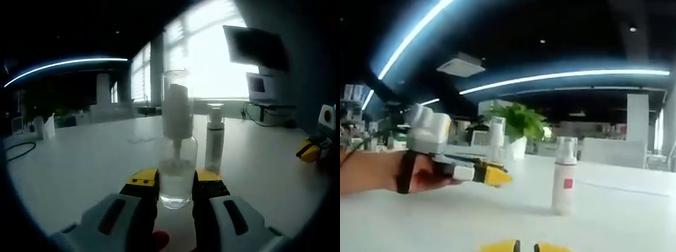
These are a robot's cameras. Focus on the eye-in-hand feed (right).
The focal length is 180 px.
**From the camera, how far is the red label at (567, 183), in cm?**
25.9 cm

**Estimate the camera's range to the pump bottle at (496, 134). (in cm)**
32.2 cm

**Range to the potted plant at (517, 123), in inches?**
37.0 in

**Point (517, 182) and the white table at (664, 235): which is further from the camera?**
Point (517, 182)

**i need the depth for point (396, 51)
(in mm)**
3024 mm

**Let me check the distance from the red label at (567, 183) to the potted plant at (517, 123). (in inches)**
27.1 in

